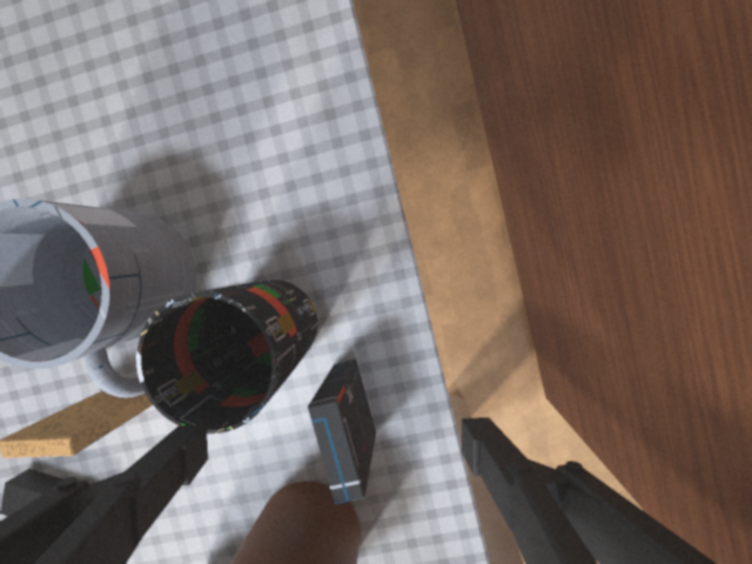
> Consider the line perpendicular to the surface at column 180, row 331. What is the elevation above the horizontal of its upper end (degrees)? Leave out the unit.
1
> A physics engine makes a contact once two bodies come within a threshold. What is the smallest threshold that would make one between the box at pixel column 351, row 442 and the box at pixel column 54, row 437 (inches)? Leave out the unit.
5
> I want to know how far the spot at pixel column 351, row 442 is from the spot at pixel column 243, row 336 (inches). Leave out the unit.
4
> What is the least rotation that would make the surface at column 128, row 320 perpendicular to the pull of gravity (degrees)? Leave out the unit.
90
